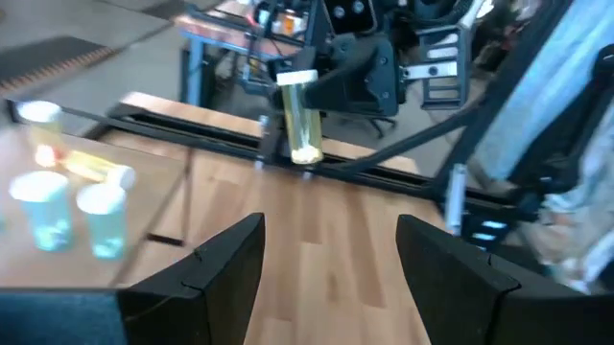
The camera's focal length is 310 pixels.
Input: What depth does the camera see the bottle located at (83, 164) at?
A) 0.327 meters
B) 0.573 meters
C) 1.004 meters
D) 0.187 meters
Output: A
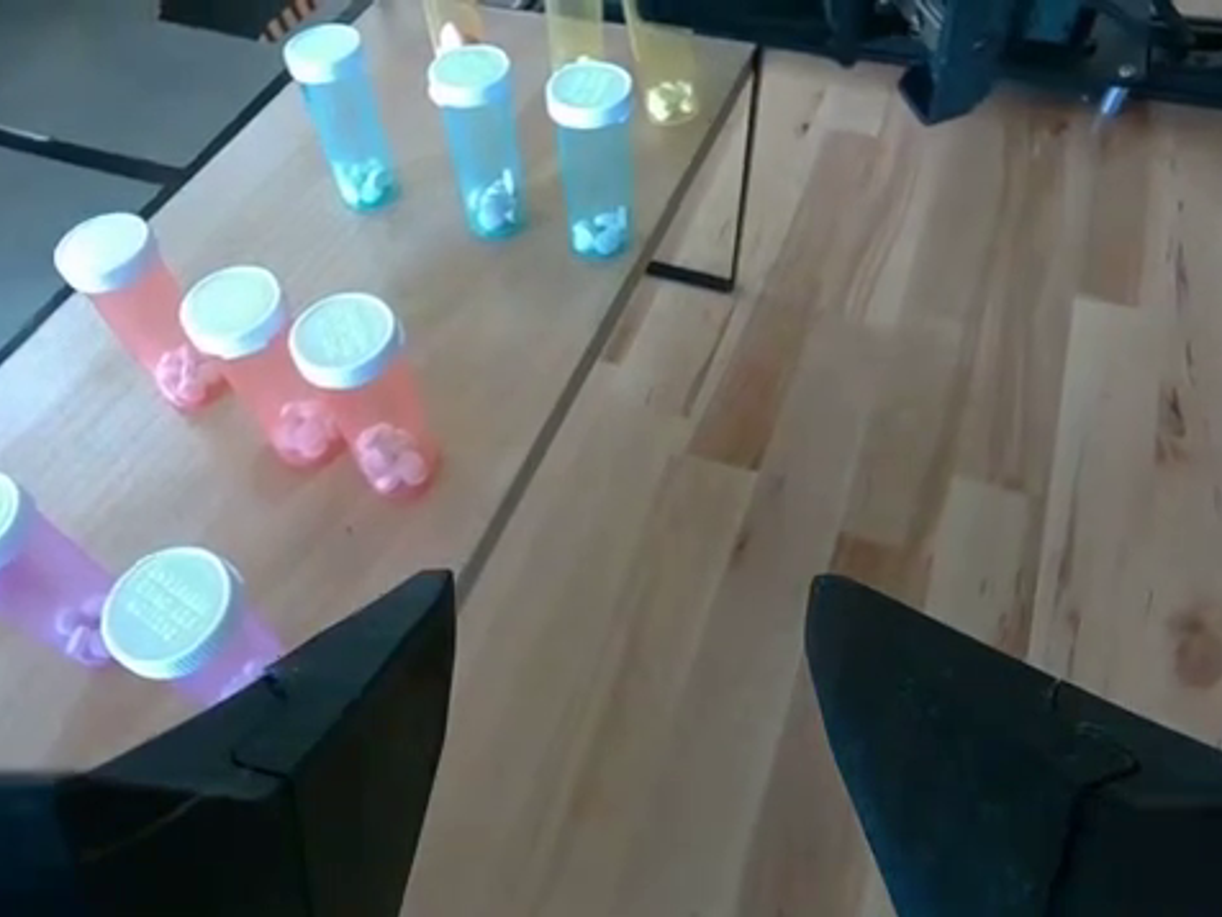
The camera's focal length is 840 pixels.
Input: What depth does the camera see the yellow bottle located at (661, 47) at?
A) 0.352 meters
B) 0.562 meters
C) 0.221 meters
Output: A
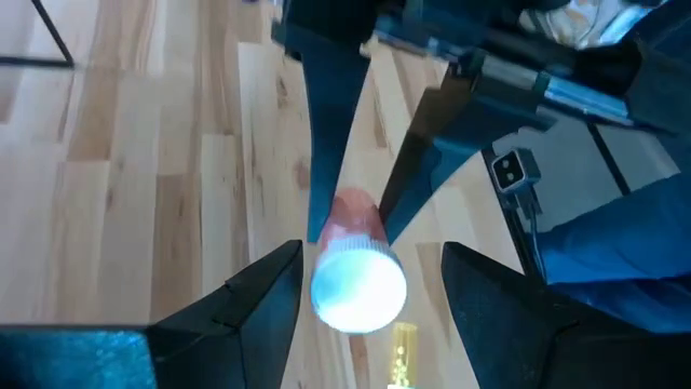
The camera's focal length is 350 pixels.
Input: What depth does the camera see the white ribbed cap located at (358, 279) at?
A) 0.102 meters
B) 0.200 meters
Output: A
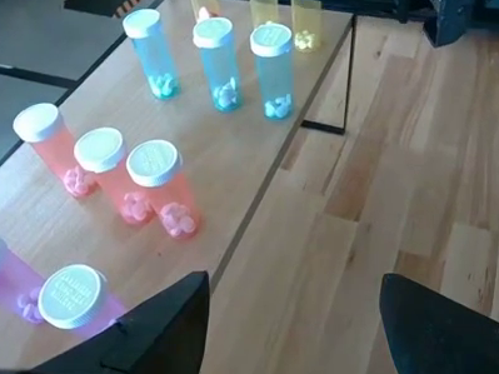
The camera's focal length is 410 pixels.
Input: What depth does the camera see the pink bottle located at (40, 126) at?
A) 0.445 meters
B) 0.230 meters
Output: B
